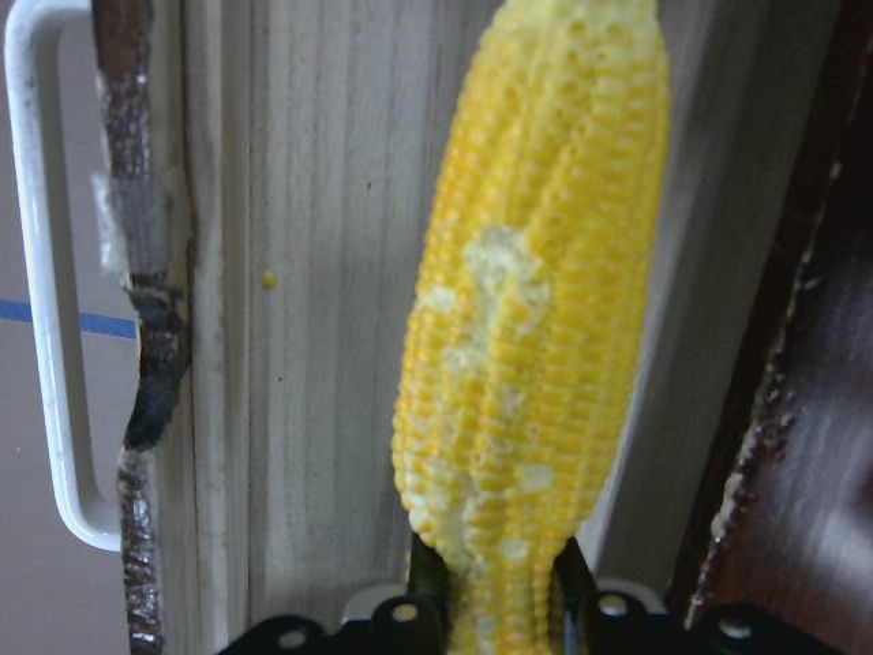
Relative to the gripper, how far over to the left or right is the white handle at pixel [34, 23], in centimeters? 11 centimeters to the left, approximately.
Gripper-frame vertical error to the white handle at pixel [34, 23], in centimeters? Shift 13 centimeters up.
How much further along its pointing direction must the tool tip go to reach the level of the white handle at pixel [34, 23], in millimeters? Roughly 6 millimeters.
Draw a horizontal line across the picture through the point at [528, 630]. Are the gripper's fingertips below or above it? In the picture, the gripper's fingertips are above the point at [528, 630].
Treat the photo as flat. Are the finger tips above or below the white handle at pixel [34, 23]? The finger tips appear below the white handle at pixel [34, 23] in the photo.
